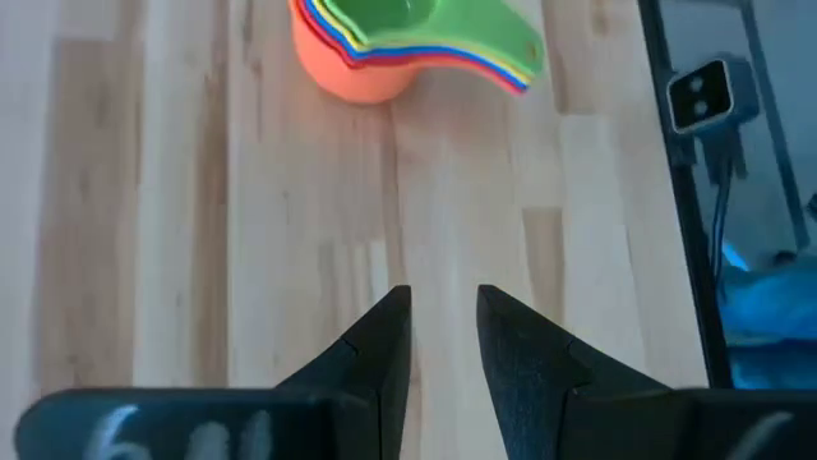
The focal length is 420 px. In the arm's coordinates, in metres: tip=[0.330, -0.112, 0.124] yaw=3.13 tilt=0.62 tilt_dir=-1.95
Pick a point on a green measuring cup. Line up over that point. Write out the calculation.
Green measuring cup: at (478, 26)
Spot straight below the gripper: (371, 319)
Error right in the image ≈ 0.042 m
Error up in the image ≈ 0.149 m
Image right, in the arm's axes = (cos(yaw), sin(yaw)) = (cos(3.13), sin(3.13)) = (-1.000, 0.012)
Image up, in the arm's axes = (-sin(yaw), cos(yaw)) = (-0.012, -1.000)
Move = error right × image right + error up × image up = 0.042 × (-1.000, 0.012) + 0.149 × (-0.012, -1.000) = (-0.044, -0.148) m
New position = tip + move = (0.330, -0.112) + (-0.044, -0.148) = (0.286, -0.260) m
Length of the move = √((-0.044)² + (-0.148)²) = 0.154 m
Lined up already (within 0.02 m)? 0.154 ≥ 0.02, so no
